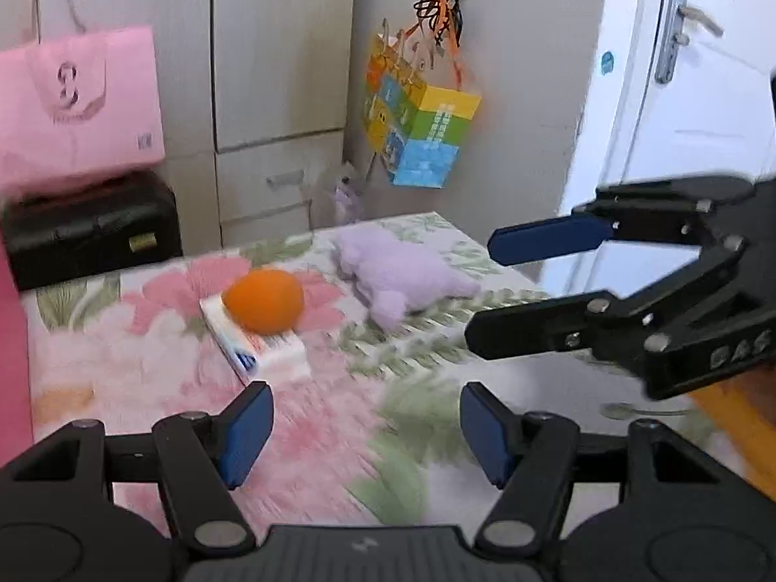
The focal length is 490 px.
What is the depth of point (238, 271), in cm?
39.1
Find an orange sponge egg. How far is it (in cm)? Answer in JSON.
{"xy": [265, 300], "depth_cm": 28.6}
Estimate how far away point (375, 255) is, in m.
0.370
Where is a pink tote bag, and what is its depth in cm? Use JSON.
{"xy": [76, 112], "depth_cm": 69.4}
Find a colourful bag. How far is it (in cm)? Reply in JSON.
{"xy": [415, 121], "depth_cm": 77.5}
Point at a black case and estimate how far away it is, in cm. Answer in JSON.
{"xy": [123, 222], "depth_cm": 74.8}
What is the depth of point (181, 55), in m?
0.864
